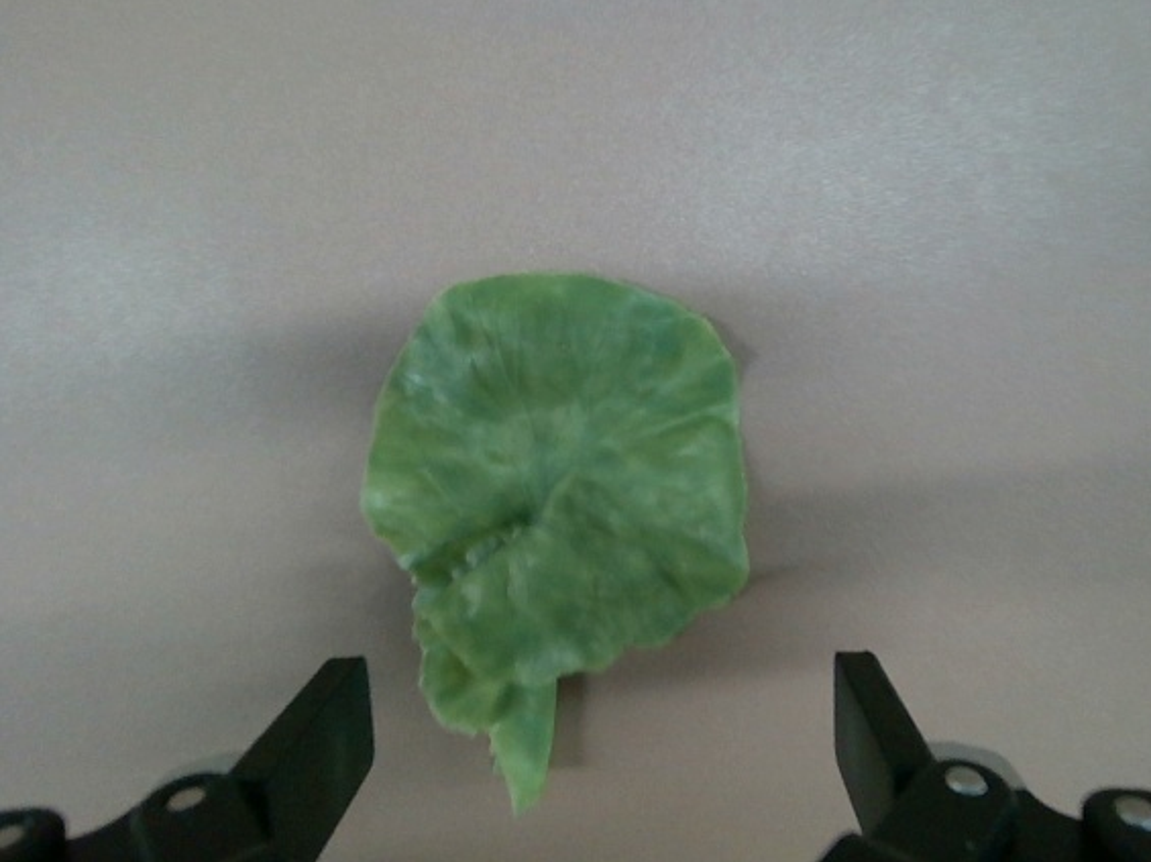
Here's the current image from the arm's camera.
Please check if the green lettuce's width goes beyond 0.05 metres. (yes/no)
Answer: yes
